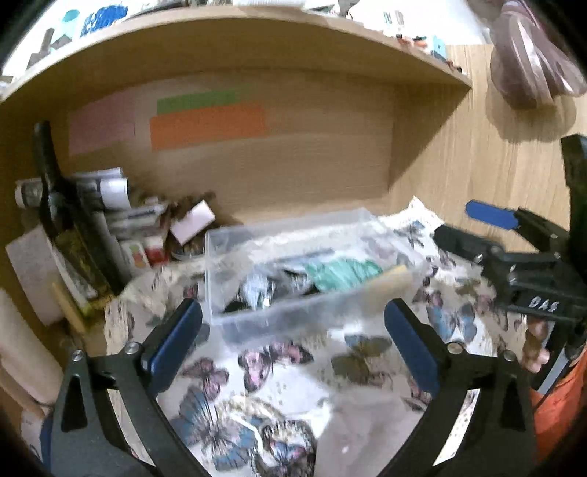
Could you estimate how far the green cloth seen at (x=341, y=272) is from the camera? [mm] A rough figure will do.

291 mm

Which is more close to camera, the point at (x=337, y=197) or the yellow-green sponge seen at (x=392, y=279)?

The yellow-green sponge seen at (x=392, y=279)

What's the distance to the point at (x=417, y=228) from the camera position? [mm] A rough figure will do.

442 mm

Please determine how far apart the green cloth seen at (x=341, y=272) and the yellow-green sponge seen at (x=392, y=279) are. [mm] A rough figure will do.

77 mm

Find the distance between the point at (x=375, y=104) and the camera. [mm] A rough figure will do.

419 mm

